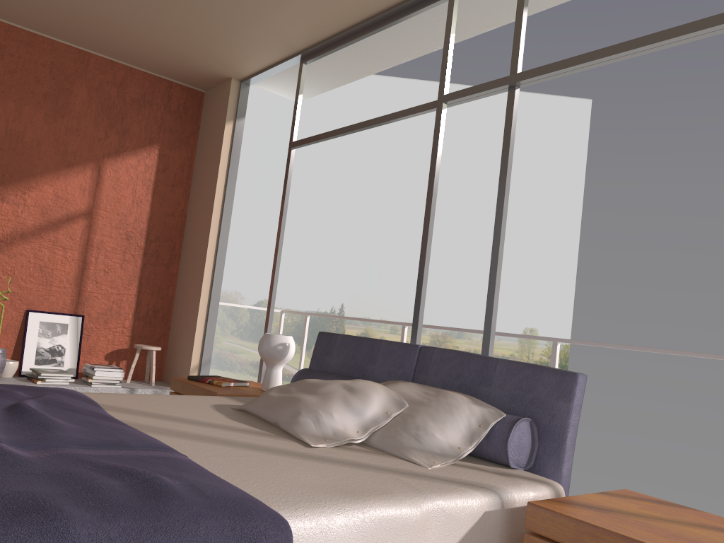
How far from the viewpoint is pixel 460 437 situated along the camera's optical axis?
227 centimetres

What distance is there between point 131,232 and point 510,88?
12.7 feet

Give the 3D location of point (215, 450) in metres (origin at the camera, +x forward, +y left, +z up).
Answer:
(1.98, 0.46, -0.56)

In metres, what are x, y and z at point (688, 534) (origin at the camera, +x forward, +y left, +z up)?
(1.67, -0.87, -0.70)

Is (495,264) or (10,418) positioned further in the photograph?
(495,264)

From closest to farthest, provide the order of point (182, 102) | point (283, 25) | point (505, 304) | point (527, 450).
point (527, 450) → point (283, 25) → point (182, 102) → point (505, 304)

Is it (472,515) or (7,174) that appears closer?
(472,515)

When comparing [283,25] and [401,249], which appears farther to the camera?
[401,249]

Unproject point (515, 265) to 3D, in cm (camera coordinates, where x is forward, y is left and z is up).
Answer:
(2263, -555, 22)

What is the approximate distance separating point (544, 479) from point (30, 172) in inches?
193

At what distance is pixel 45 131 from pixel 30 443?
14.6ft

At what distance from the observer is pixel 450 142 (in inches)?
908

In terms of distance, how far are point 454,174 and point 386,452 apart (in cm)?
2137

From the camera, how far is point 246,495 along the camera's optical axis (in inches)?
59.5

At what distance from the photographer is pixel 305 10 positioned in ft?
14.4

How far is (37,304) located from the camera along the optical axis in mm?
5325

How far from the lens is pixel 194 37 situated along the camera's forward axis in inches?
199

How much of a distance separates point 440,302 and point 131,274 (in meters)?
17.5

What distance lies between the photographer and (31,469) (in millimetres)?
1412

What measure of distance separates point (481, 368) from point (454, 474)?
694 millimetres

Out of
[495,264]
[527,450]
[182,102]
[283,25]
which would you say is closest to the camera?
[527,450]

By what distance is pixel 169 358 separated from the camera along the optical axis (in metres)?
5.97

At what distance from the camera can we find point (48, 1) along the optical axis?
4.73m
